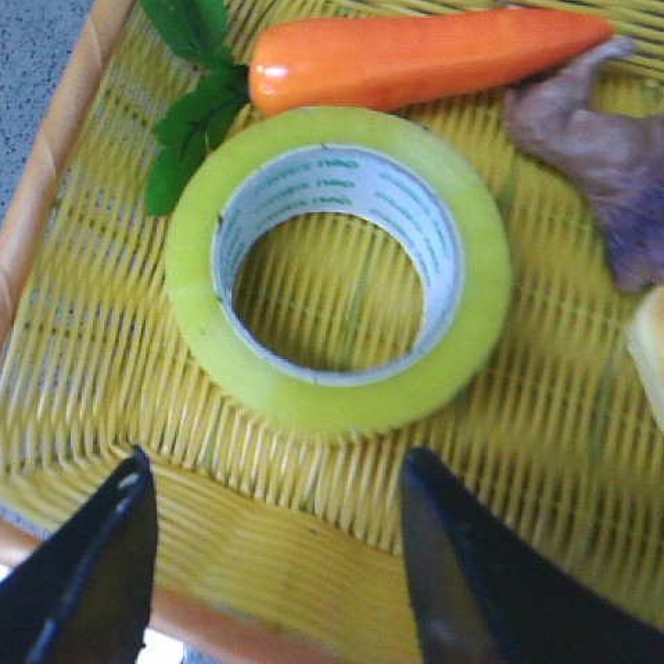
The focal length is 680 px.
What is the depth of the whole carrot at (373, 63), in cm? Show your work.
Physical size ~ 12.9 cm
Opposite edges: (250, 70), (585, 51)
Size in pixels = sqrt((585 - 250)**2 + (70 - 51)**2) = 336 px
Distance from the camera = focal length * physical size / size in pixels = 680 * 12.9 / 336 = 26.1 cm
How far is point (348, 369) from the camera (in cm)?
26.3
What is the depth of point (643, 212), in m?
0.245
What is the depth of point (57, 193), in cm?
22.6
